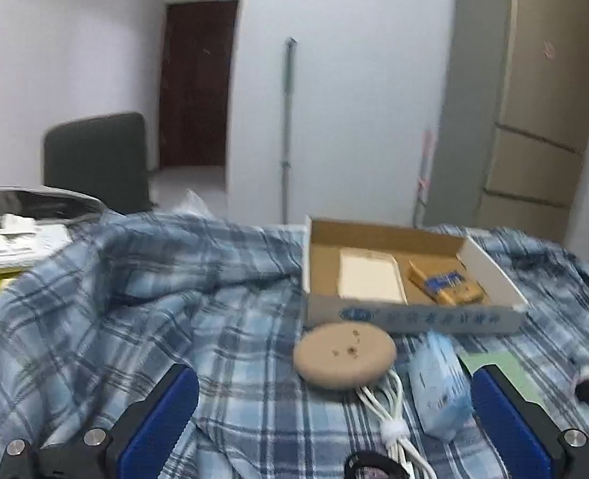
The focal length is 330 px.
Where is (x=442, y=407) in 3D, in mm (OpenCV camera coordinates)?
(94, 108, 179)

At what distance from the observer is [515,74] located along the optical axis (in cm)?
84.1

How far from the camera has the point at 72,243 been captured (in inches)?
11.25

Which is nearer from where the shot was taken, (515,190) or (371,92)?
(515,190)

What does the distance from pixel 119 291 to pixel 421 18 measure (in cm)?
155.7

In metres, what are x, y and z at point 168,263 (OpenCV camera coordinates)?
(-0.123, 0.021, 0.305)

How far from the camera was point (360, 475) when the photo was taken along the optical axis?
16.4 cm

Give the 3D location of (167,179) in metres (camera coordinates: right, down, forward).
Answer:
(-1.462, -0.702, 3.563)

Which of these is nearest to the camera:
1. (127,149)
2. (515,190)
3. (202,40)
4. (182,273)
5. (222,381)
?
(222,381)

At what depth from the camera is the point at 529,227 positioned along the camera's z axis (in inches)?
42.77

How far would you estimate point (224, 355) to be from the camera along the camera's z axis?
0.260m

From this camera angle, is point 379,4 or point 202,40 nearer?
point 379,4

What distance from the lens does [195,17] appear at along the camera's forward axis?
3191 millimetres

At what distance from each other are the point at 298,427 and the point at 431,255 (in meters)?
0.336

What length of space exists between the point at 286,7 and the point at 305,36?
0.162 meters

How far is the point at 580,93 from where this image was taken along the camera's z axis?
84.0 centimetres

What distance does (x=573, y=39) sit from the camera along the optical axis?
743 millimetres

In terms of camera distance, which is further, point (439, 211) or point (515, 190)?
point (439, 211)

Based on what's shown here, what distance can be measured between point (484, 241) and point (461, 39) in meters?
1.170

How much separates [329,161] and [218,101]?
9.062ft

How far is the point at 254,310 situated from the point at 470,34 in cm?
139.5

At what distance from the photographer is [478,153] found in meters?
1.069

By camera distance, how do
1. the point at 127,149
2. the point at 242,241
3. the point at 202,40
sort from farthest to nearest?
the point at 202,40
the point at 127,149
the point at 242,241
